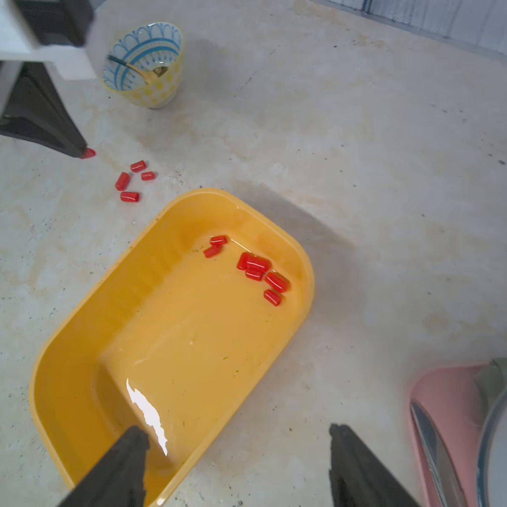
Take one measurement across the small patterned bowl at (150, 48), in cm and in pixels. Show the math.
Actual size: about 12.1 cm
Opposite edges: (129, 101), (166, 22)
Size in the image = sqrt((166 - 129)^2 + (101 - 22)^2) = 87 px
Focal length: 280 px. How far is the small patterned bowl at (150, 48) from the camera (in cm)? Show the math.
Depth = focal length * actual size / size in the image = 280 * 12.1 / 87 = 38.9 cm
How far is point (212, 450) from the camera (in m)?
0.26
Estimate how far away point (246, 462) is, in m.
0.25
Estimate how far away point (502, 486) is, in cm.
18.6
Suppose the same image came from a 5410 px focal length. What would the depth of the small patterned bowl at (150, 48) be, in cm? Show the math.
Depth = focal length * actual size / size in the image = 5410 * 12.1 / 87 = 752.4 cm
